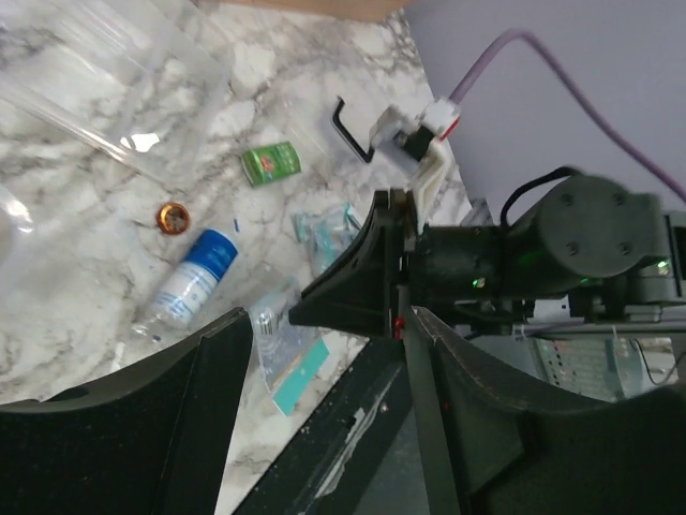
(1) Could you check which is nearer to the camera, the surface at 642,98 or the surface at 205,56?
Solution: the surface at 205,56
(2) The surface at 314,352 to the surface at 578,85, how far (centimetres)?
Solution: 59.0 centimetres
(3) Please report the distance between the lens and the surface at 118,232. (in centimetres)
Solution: 30.6 centimetres
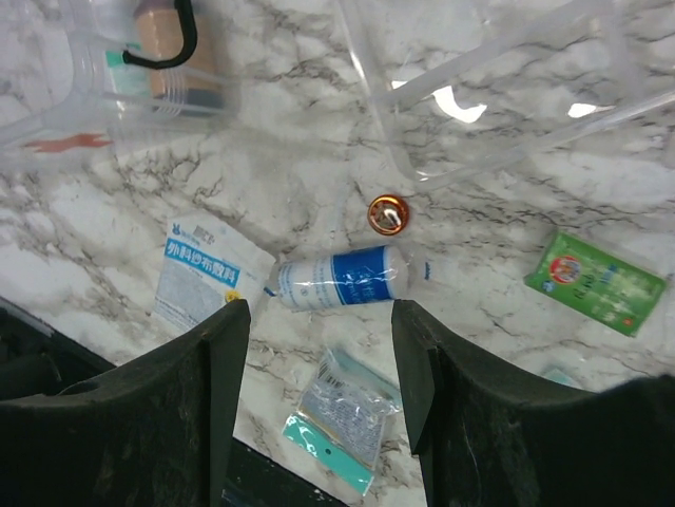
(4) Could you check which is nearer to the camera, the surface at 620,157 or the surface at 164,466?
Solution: the surface at 164,466
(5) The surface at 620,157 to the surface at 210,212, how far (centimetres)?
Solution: 26.0 centimetres
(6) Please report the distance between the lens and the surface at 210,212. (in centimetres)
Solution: 30.8 centimetres
